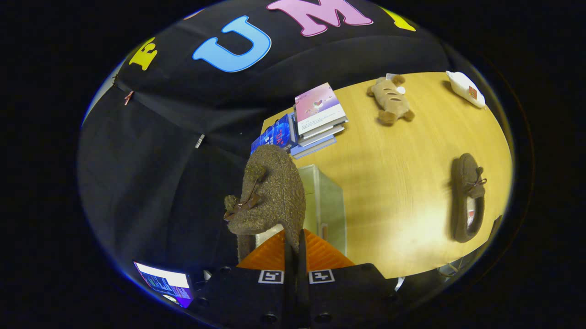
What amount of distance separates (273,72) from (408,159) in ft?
2.219

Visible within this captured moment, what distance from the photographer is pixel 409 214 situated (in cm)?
27.5

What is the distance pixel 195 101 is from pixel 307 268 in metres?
1.036

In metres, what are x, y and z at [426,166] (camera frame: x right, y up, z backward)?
(0.335, 0.011, -0.285)

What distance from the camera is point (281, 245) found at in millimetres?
109

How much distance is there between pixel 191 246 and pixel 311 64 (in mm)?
1242

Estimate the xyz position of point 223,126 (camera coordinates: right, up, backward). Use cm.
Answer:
(-51.1, 34.5, -90.9)

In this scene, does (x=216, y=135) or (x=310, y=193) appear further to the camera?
(x=216, y=135)

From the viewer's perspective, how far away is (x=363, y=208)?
352 mm

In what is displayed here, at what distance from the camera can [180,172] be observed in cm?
70.8

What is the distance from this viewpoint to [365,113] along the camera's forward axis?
1.518 feet

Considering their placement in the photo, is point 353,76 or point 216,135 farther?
point 216,135

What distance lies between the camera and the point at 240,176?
3.360ft

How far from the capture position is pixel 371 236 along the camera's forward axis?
0.309 m

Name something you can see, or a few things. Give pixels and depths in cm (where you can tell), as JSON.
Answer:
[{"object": "tabletop", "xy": [393, 192], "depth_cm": 32.2}, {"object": "white packet", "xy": [466, 89]}, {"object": "storage box", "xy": [325, 206], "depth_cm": 26.0}, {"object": "small dark bow", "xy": [244, 204]}, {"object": "brown fuzzy shoe", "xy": [270, 192]}, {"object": "lit screen", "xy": [163, 280]}]

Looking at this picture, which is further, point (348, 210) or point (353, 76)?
point (353, 76)

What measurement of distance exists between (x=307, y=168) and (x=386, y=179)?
22.5cm

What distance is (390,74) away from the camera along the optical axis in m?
0.350
